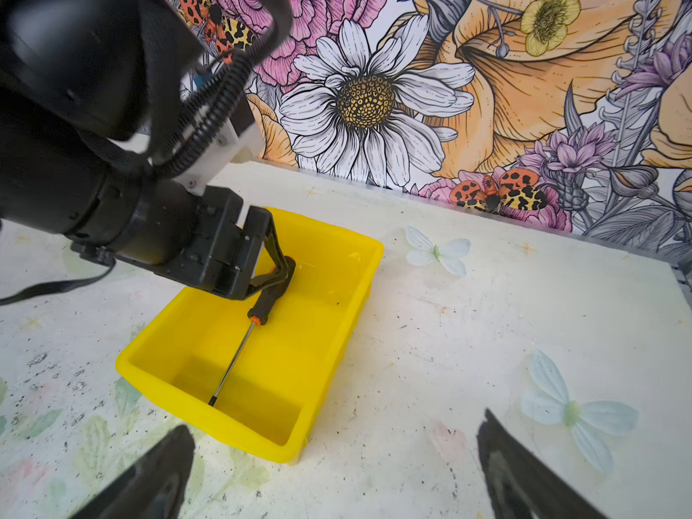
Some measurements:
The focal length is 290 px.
Can you tell me whether the point at <661, 259> or the point at <664, 41> is closer to the camera? Tell me briefly.
Answer:
The point at <664, 41> sits closer.
If I'm looking through this camera, how far away is the point at <95, 156> in meters? Tell me briefly.
Answer:
That's 0.142 m.
What distance separates the point at <488, 220> from the camera in meters? Tell me briefly.
Answer:
I'd say 0.515 m.
Is the point at <104, 285> nearer the camera than the point at <206, 216> is?
Answer:
no
How far is the point at <648, 251> located from the point at <95, 156> in meters? Tell me briefly.
Answer:
Approximately 0.726 m.
